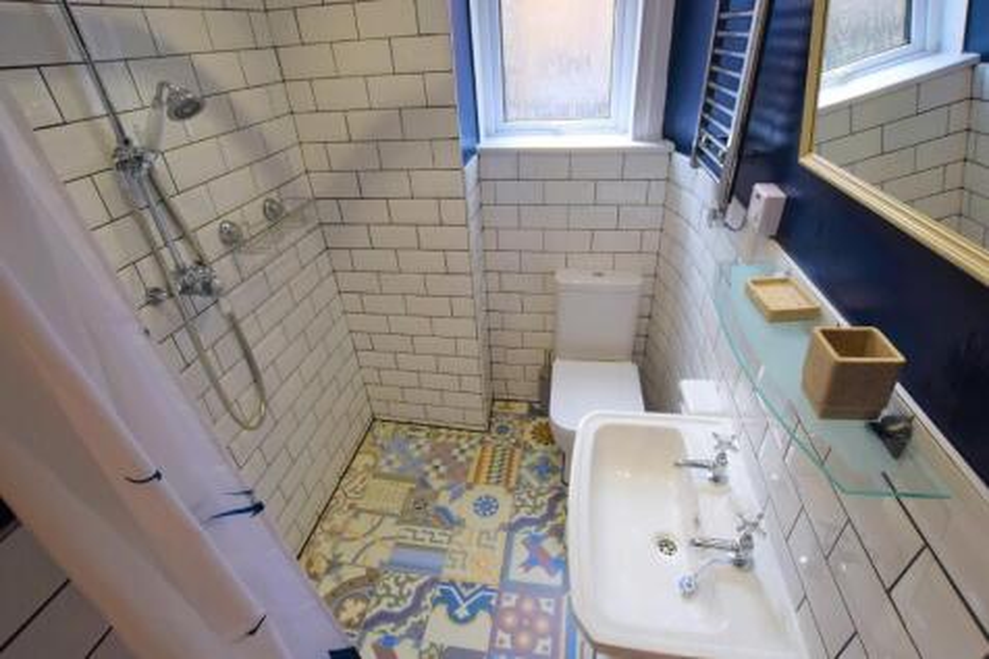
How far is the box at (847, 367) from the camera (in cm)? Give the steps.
Opposite edges: (803, 363), (905, 363)
Actual size ≈ 15.2 cm
Size in pixels = 905 - 803 = 102 px
Focal length ≈ 410 px
Distance from the camera = focal length × actual size / size in pixels = 410 × 15.2 / 102 = 61.1 cm
